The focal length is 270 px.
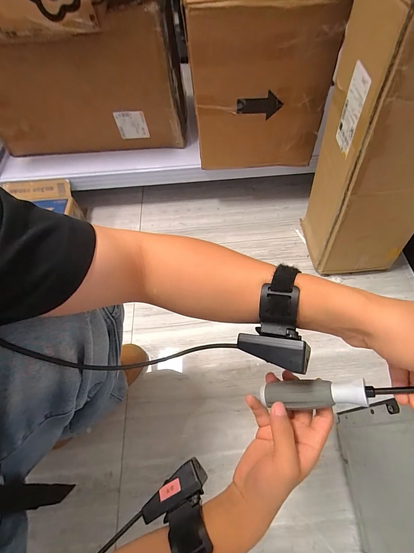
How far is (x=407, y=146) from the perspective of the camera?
43.7 centimetres

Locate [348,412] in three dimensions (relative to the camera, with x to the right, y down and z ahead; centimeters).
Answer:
(28.0, 26.8, 49.0)

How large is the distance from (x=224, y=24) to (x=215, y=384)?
0.78 metres

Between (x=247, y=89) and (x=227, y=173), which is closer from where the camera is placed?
(x=247, y=89)

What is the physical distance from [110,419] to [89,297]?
1.524 feet

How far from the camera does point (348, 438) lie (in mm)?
491

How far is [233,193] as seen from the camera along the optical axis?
938 mm

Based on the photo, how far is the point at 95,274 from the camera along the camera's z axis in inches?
9.51

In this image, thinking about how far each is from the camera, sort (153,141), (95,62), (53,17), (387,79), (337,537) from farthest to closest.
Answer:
1. (153,141)
2. (95,62)
3. (53,17)
4. (337,537)
5. (387,79)

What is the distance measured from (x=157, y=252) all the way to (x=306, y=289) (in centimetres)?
14.7

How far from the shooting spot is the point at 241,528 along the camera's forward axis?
0.23 metres

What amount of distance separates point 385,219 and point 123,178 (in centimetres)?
71.2

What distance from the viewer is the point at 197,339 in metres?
0.68

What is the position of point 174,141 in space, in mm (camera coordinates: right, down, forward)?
(-86, -388, 837)

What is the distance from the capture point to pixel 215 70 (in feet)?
1.91

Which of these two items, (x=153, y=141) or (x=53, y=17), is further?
(x=153, y=141)

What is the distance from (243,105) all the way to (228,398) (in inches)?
26.24

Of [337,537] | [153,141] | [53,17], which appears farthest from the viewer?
[153,141]

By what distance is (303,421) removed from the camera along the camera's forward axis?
29.2 centimetres

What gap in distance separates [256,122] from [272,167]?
0.15 meters

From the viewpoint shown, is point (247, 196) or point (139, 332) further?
point (247, 196)

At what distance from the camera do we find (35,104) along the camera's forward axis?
2.496 feet

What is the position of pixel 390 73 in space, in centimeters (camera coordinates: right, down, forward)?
(24.9, -26.8, 35.7)
